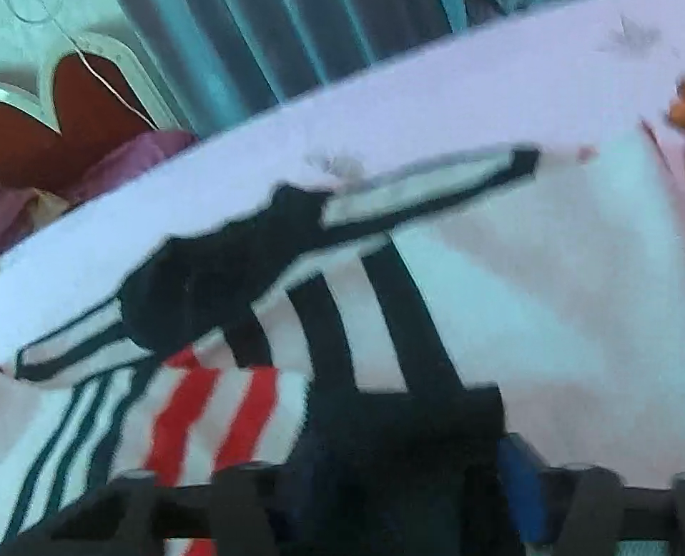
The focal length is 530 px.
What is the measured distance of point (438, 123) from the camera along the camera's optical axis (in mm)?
314

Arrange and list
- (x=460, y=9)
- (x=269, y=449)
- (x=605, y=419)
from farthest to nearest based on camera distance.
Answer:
(x=460, y=9)
(x=269, y=449)
(x=605, y=419)

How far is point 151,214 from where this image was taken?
41.7 centimetres

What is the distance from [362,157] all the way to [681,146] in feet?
0.610

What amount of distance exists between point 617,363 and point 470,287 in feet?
0.213

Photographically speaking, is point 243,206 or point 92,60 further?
point 92,60

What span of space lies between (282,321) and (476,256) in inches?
3.56

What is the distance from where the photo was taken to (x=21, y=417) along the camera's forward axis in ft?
0.966

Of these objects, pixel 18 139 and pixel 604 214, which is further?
pixel 18 139

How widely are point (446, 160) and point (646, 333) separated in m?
0.151

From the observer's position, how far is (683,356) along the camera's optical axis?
5.39 inches

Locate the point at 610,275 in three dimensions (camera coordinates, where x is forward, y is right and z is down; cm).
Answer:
(16.9, 9.4, -0.2)

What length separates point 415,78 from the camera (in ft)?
1.230

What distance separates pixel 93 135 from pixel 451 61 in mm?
1456

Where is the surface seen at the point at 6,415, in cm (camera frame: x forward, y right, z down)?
(30.2, -23.4, 8.7)

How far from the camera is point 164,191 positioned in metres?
0.442

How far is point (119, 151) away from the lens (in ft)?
4.949

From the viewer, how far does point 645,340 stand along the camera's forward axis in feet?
0.483

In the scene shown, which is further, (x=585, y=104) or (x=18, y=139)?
(x=18, y=139)

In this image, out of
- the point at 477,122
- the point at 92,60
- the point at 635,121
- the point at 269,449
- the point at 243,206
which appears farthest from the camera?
the point at 92,60

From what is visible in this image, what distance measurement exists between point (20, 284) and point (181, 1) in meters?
1.061

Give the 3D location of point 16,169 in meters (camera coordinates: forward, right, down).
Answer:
(1.556, -1.136, -0.390)

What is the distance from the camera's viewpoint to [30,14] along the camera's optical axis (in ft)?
4.151
